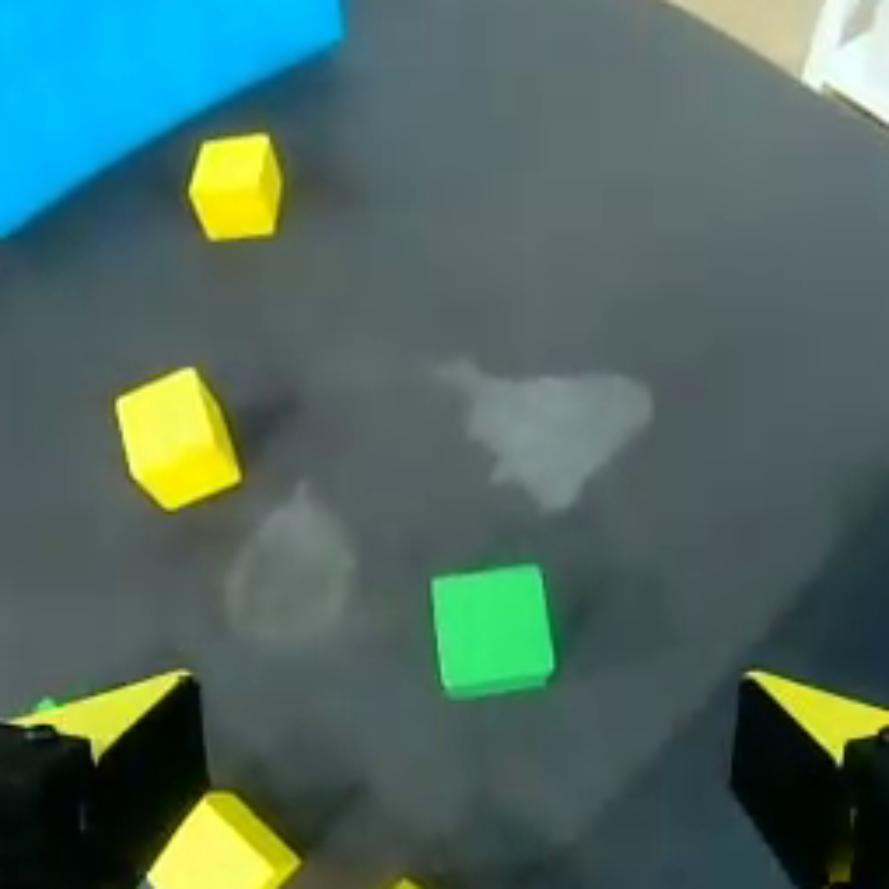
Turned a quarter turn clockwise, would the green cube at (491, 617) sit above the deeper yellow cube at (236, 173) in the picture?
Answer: No
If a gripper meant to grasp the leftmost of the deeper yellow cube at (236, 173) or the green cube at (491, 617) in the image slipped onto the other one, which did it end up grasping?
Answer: The green cube
